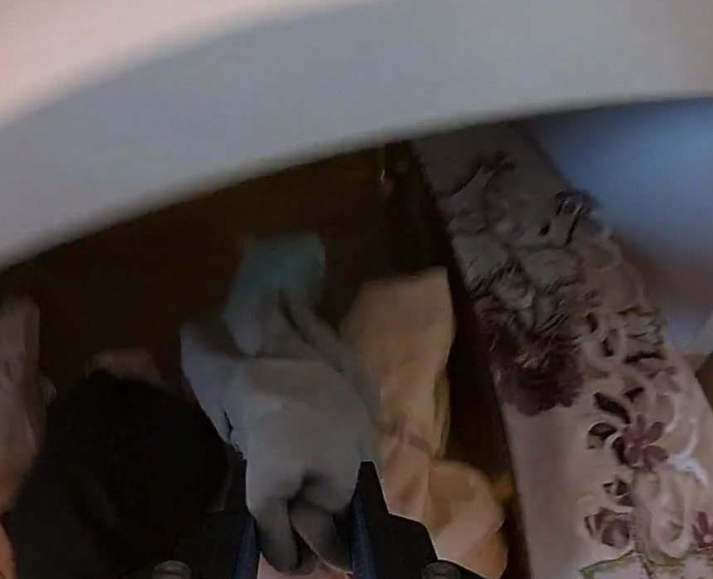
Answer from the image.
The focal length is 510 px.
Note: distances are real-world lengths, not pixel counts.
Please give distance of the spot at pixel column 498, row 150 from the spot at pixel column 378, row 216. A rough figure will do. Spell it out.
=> Ten centimetres.
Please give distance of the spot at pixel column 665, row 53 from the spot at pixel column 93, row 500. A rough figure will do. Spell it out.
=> Eighteen centimetres.
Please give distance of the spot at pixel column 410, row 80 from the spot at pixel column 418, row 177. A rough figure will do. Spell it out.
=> Eighteen centimetres.
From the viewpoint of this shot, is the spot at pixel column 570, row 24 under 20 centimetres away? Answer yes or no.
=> Yes.
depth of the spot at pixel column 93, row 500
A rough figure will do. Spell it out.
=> Twelve centimetres.
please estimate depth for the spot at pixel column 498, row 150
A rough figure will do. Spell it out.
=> Thirty-three centimetres.
